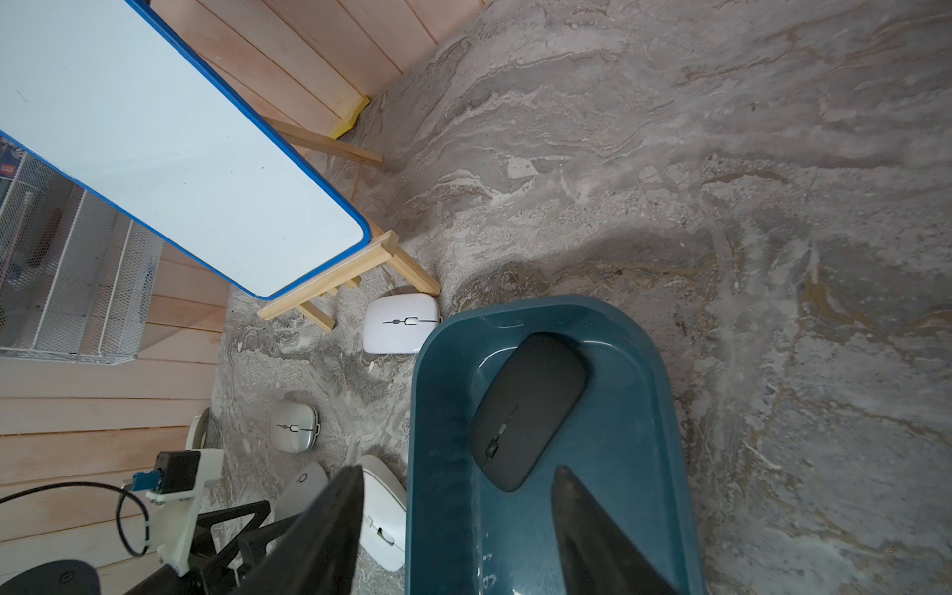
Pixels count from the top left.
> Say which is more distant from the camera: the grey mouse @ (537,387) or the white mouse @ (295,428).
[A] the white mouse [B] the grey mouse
A
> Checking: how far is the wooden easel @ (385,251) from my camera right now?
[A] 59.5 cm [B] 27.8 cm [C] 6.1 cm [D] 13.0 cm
B
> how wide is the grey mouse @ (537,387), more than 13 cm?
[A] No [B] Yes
A
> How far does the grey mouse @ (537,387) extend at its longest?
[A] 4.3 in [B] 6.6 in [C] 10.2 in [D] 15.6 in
A
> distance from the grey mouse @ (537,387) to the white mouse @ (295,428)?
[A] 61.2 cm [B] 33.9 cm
B
